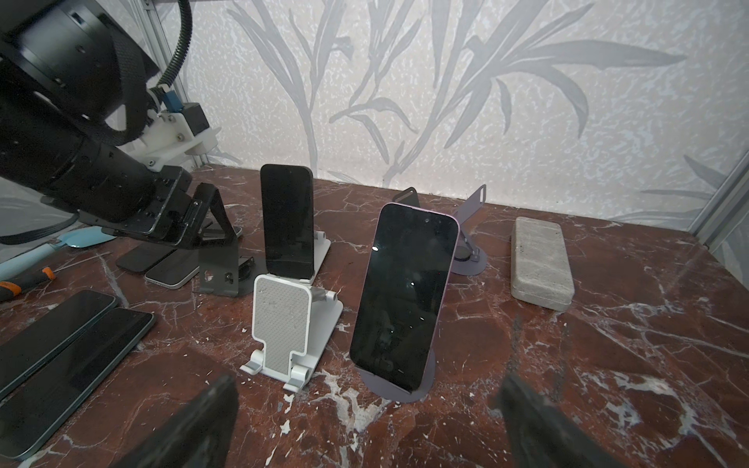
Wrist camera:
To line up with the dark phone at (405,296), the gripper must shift right.
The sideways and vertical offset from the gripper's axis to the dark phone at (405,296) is 3.2 centimeters to the right and 5.8 centimeters down.
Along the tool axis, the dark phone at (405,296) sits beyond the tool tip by 12.0 centimeters.
